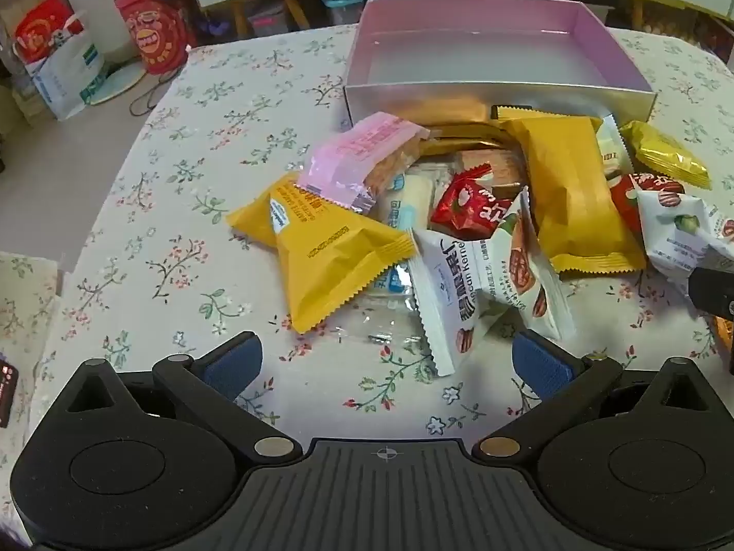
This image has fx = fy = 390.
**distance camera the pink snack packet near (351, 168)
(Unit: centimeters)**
Roughly 20.0 centimetres.

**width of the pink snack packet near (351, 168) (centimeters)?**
4.2 centimetres or so.

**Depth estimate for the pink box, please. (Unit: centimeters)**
The camera is 35.8 centimetres from the pink box.

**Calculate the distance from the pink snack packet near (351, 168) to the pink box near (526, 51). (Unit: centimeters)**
About 28.2 centimetres.

